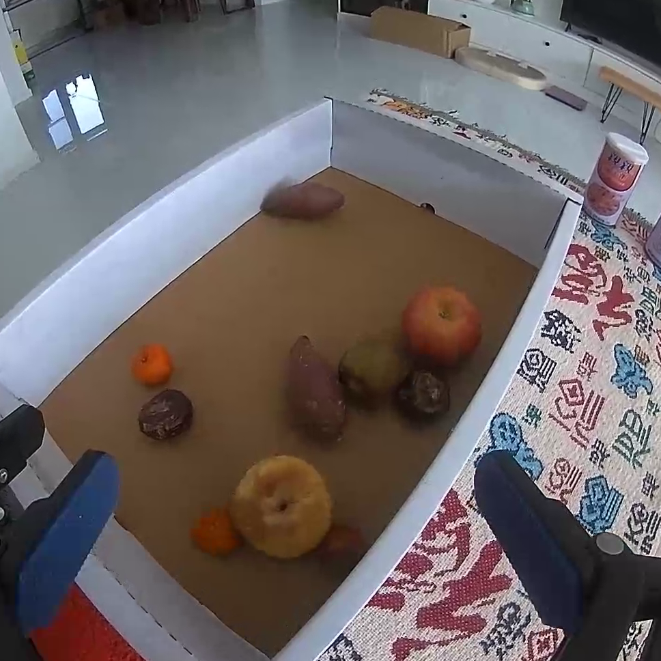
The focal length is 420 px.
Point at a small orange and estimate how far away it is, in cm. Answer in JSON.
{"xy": [215, 533], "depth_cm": 24.3}
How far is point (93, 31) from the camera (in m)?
3.43
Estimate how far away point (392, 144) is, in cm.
41.4
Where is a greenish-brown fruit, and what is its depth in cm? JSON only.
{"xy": [374, 367], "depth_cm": 28.9}
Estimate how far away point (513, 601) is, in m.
0.23
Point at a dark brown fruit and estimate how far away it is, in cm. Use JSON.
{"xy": [164, 414], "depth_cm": 28.6}
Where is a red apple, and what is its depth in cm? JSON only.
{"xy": [442, 327], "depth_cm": 29.3}
